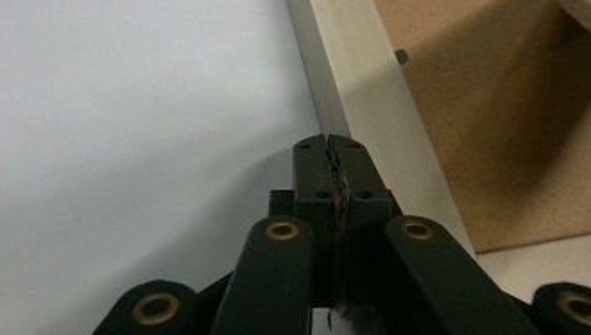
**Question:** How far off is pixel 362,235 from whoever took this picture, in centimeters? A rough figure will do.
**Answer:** 8

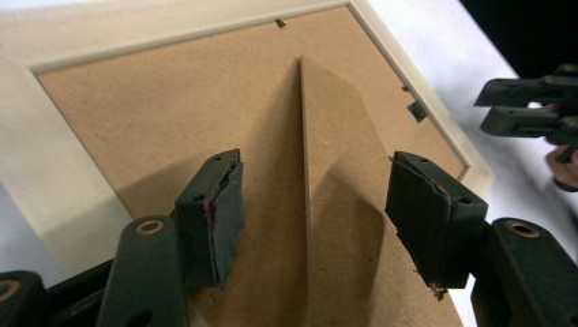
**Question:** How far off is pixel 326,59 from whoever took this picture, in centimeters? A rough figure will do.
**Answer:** 19

